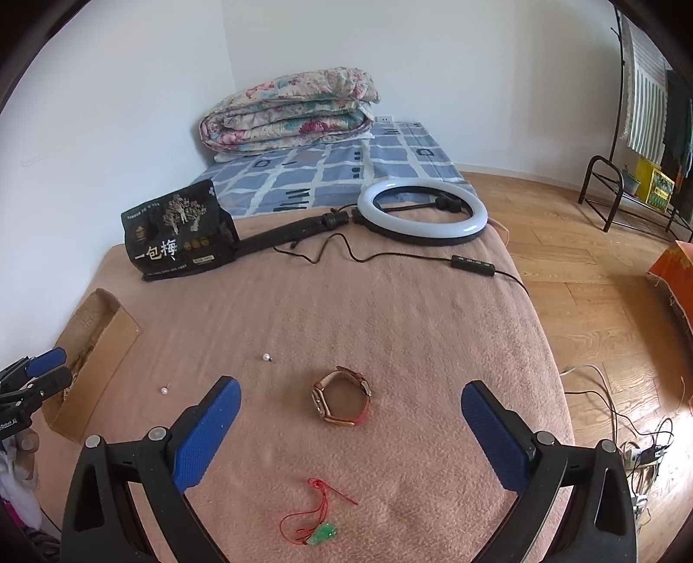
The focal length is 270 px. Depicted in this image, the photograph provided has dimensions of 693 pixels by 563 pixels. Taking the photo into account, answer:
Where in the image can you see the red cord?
[318,518]

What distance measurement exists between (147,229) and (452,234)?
552mm

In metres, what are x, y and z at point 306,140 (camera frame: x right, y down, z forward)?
(-0.173, -0.654, 0.939)

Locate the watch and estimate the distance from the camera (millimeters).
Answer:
(342, 400), 261 millimeters

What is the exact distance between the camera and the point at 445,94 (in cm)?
106.6

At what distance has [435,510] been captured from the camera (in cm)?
17.4

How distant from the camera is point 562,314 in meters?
0.662

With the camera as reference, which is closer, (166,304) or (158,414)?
(158,414)

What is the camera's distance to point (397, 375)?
274 mm

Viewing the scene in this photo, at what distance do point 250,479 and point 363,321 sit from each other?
0.224m

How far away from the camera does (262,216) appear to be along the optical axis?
0.530 metres

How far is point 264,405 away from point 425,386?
17.3cm

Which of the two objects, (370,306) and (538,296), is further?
(538,296)

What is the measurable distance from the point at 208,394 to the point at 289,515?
0.609 feet

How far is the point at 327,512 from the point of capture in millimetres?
185

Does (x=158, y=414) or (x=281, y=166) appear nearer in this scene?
(x=158, y=414)

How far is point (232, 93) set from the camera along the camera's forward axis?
3.481 ft

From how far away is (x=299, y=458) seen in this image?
0.729 ft

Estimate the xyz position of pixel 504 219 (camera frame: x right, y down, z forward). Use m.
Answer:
(0.712, -0.370, 1.029)
